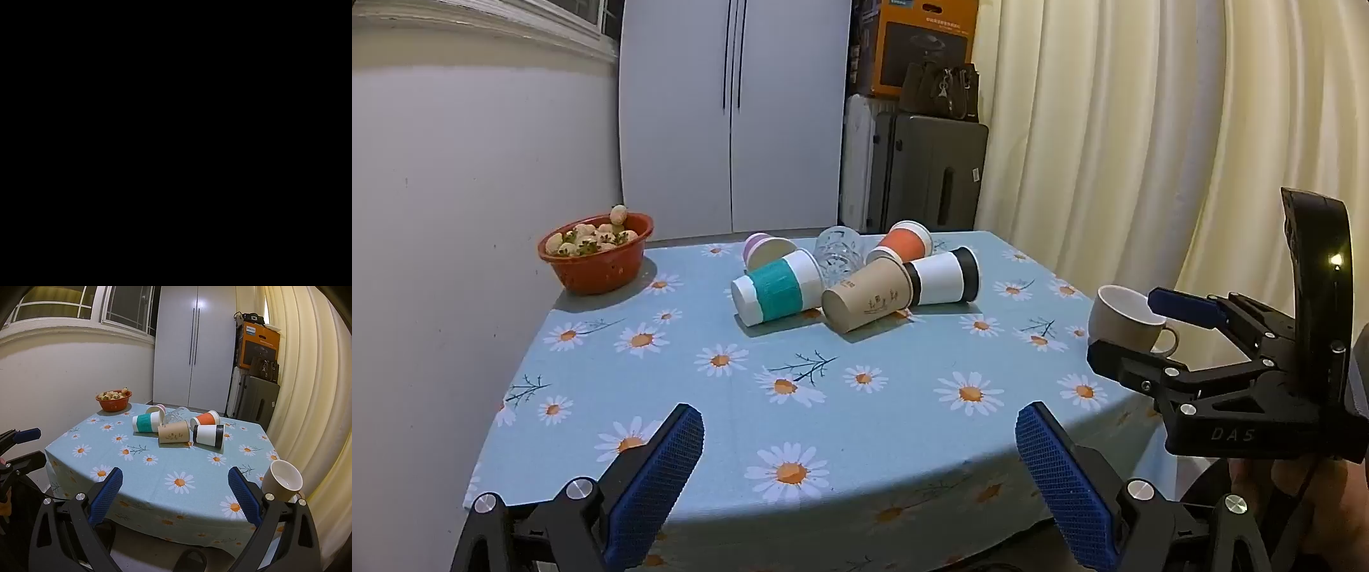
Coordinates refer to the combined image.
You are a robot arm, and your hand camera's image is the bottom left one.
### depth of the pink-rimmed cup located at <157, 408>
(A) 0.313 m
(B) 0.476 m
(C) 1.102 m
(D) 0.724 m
B

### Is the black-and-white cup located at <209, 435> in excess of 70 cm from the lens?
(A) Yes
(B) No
B

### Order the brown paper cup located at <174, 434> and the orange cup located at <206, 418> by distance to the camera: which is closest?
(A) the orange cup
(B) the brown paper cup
B

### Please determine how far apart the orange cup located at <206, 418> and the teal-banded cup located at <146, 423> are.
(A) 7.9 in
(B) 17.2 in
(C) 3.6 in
A

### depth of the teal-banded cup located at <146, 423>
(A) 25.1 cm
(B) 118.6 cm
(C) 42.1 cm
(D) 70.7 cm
C

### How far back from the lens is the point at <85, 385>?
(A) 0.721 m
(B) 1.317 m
A

